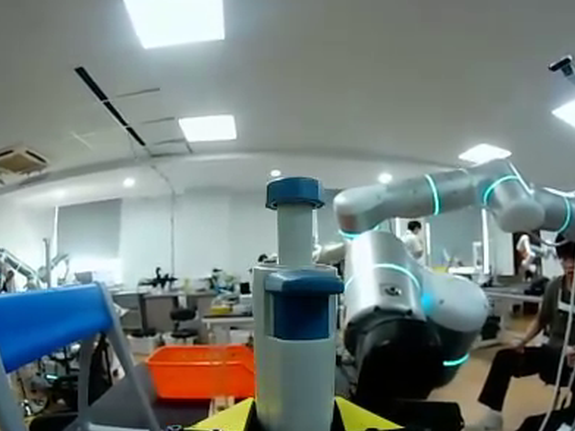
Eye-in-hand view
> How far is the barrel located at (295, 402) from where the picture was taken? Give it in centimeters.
7.7 centimeters.
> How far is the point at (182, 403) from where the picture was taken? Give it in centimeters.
54.0 centimeters.
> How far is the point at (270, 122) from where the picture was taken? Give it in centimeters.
338.2 centimeters.
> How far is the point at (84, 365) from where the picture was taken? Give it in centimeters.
38.3 centimeters.
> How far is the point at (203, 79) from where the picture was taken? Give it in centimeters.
244.1 centimeters.
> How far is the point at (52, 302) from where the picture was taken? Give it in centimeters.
26.7 centimeters.
